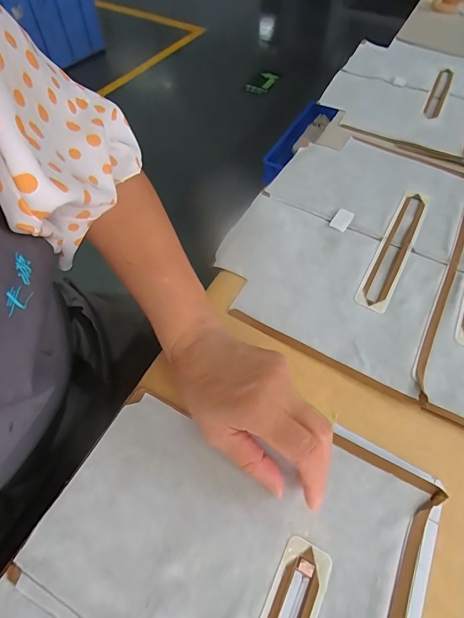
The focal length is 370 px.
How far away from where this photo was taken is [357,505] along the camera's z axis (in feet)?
0.92

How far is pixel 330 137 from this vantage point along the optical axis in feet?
1.72

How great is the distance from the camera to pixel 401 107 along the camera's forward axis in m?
0.59

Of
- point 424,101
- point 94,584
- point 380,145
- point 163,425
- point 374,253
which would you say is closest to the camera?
point 94,584

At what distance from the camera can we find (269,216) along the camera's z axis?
436mm

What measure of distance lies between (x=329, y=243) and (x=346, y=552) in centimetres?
28.0

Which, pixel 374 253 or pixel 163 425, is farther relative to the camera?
pixel 374 253

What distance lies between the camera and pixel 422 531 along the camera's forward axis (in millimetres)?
272

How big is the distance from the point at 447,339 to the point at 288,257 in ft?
0.56

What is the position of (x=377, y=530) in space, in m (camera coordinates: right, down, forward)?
(0.103, 0.156, 0.273)

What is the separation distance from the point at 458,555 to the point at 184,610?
190mm

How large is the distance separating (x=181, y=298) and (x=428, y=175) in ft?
1.29

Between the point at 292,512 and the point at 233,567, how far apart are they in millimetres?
52

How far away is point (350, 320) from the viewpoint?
361 mm

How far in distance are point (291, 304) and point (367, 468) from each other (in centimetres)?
15.5

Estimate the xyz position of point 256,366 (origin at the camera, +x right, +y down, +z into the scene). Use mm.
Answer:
(19, 42, 281)

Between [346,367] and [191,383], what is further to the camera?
[346,367]

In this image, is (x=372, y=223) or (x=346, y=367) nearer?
(x=346, y=367)

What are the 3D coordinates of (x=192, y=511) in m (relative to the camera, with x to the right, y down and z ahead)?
(-0.028, 0.144, 0.280)

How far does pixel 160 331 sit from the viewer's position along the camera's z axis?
309 mm

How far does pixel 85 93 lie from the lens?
0.31 meters

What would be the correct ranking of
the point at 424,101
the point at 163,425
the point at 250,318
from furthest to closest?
the point at 424,101 → the point at 250,318 → the point at 163,425

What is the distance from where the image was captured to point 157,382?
32.5 centimetres
